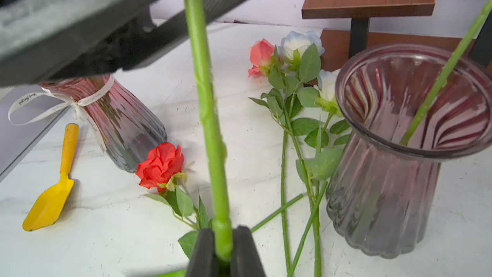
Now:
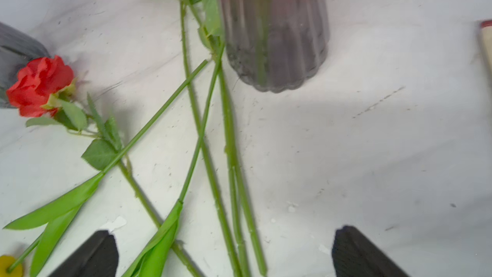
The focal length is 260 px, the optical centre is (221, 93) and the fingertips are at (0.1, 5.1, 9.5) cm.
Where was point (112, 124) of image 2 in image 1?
[214, 225]
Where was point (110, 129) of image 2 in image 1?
[211, 228]
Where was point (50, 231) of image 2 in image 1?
out of view
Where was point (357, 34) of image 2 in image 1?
[452, 223]
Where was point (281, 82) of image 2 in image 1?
[376, 247]
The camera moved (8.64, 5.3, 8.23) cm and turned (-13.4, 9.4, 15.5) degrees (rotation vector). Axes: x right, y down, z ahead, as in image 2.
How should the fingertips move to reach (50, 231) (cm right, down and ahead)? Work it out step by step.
In image 1: out of view, so can't triangulate
Estimated depth ≈ 26.9 cm
Right of the camera ≈ -17.8 cm
Down from the camera ≈ 13.3 cm
From the fingertips = (right, down, depth) - fingertips = (-17.8, 13.3, 26.9) - (0.1, 5.1, 9.5) = (-17.9, 8.2, 17.4) cm
If I closed now, would that point be between the fingertips? no
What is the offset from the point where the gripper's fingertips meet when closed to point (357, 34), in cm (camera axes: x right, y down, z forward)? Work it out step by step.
In image 1: (452, 223)
Lens distortion: small, but non-square pixels can throw off triangulation
Estimated depth ≈ 27.5 cm
Right of the camera ≈ 14.3 cm
Down from the camera ≈ -5.9 cm
From the fingertips = (right, down, depth) - fingertips = (14.3, -5.9, 27.5) - (0.1, 5.1, 9.5) = (14.2, -11.0, 18.0) cm
If I closed now, would that point be between the fingertips? no
